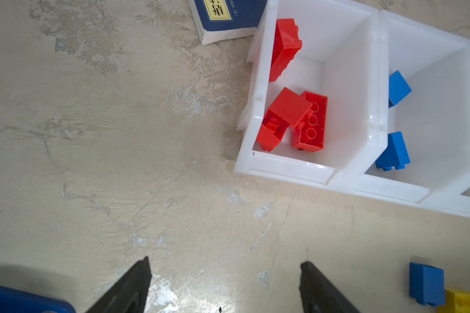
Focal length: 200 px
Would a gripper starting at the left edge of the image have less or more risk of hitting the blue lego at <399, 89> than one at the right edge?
less

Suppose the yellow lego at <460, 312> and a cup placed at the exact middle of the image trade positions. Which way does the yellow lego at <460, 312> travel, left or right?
left

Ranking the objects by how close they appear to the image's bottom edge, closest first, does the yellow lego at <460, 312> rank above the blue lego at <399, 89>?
yes

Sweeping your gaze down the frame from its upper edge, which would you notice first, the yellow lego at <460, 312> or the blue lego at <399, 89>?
the blue lego

